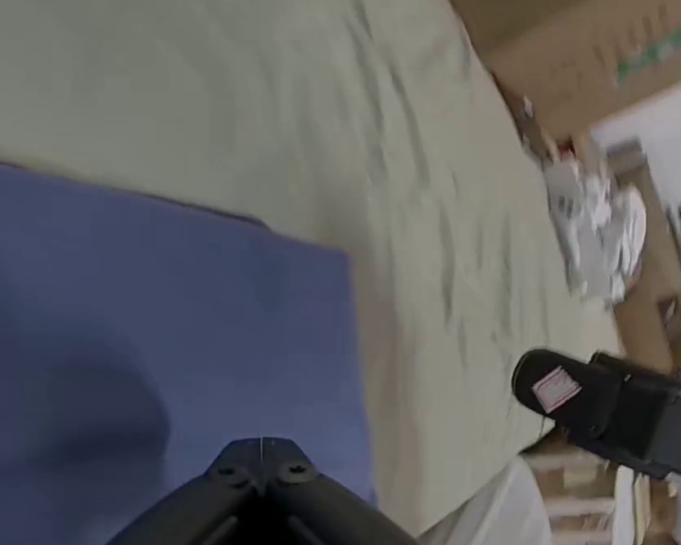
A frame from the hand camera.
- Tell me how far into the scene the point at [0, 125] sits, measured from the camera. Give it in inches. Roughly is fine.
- Somewhere near 6in.
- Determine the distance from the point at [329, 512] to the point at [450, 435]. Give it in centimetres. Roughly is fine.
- About 28cm, straight-line.
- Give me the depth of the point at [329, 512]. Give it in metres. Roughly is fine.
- It's roughly 0.08m from the lens.
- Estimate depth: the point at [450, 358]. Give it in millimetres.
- It's 365mm away.
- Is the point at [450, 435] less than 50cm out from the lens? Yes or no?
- yes
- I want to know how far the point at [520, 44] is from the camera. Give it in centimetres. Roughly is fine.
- Looks like 76cm.
